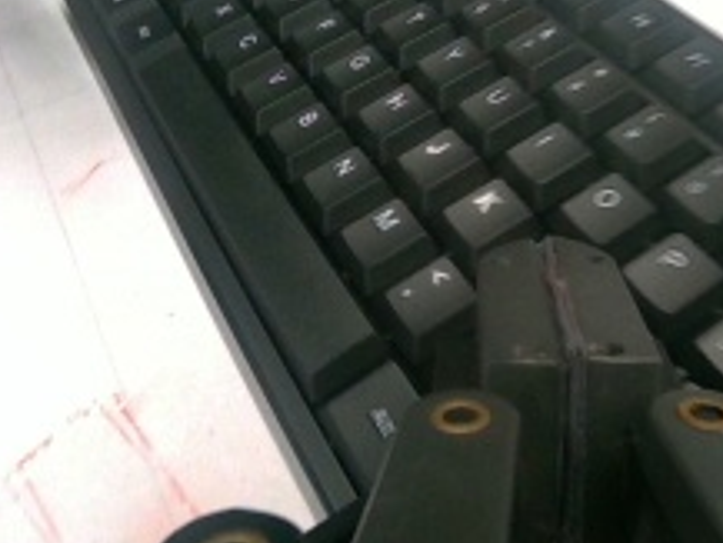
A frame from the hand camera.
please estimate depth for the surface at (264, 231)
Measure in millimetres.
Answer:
Looks like 158 mm.
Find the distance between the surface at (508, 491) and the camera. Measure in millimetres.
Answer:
The camera is 60 mm from the surface at (508, 491).
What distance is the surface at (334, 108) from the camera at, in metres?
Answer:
Roughly 0.178 m from the viewpoint.
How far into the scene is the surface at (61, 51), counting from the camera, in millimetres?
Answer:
248 mm, roughly.
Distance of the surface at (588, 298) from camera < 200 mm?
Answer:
yes
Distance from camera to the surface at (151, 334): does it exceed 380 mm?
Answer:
no
